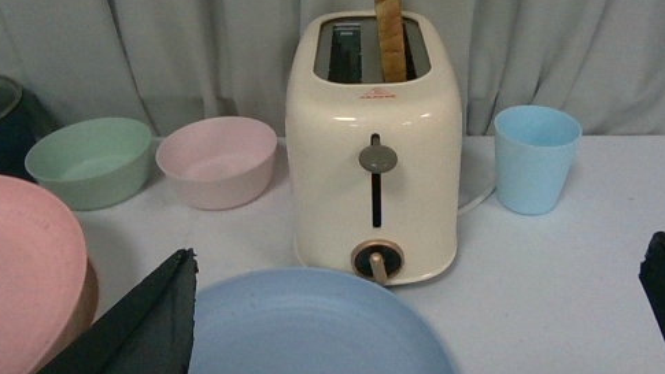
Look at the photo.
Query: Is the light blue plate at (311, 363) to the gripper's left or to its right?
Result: Left.
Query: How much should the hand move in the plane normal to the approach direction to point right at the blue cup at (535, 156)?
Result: 14.8 cm right; 18.6 cm down.
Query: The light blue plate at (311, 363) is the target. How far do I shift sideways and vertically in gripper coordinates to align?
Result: 3.6 cm left; 25.3 cm down.
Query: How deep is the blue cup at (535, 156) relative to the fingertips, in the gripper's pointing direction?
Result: 32.0 cm.
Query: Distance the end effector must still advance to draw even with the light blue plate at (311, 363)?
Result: 16.5 cm.
